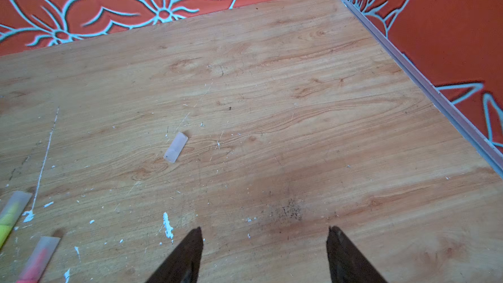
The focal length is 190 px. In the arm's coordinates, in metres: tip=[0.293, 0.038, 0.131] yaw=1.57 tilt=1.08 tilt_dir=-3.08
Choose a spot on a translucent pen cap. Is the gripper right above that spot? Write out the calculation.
Translucent pen cap: at (48, 242)
Spot straight below the gripper: (275, 253)
Error right in the picture ≈ -0.246 m
Error up in the picture ≈ 0.011 m
Picture right, in the arm's axes = (cos(yaw), sin(yaw)) = (cos(1.57), sin(1.57)) = (0.001, 1.000)
Picture up, in the arm's axes = (-sin(yaw), cos(yaw)) = (-1.000, 0.001)
Move = error right × picture right + error up × picture up = -0.246 × (0.001, 1.000) + 0.011 × (-1.000, 0.001) = (-0.011, -0.246) m
Target = tip + move = (0.293, 0.038) + (-0.011, -0.246) = (0.282, -0.208) m
Distance to move = √((-0.011)² + (-0.246)²) = 0.246 m
Lined up (within 0.02 m)? 0.246 ≥ 0.02, so no
